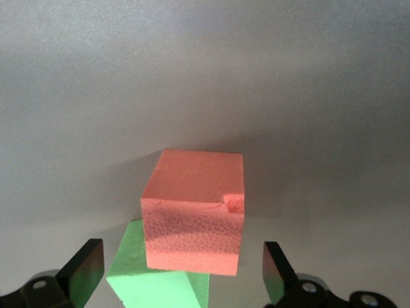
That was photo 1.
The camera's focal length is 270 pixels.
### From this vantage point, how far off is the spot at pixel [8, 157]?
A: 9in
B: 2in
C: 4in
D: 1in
A

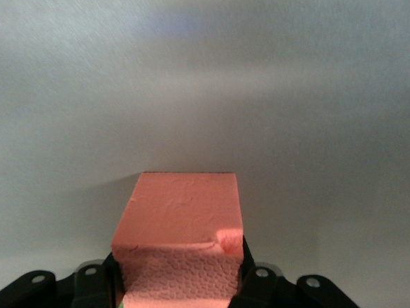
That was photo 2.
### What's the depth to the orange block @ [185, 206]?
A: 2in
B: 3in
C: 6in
C

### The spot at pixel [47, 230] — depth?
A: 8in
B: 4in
A

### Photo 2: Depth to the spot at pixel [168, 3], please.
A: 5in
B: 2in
A

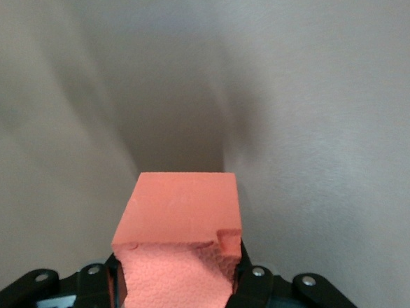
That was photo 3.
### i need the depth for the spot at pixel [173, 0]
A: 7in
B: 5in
A

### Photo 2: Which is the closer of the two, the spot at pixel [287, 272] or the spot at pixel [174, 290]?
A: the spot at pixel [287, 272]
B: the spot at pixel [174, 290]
B

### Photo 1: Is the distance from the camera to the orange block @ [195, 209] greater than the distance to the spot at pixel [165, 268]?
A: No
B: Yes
A

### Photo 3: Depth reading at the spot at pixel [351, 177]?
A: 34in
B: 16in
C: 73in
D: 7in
D

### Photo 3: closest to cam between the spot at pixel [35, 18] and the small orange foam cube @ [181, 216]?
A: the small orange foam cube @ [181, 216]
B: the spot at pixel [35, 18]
A

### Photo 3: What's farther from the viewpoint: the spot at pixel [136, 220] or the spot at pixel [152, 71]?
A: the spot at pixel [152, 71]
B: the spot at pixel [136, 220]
A

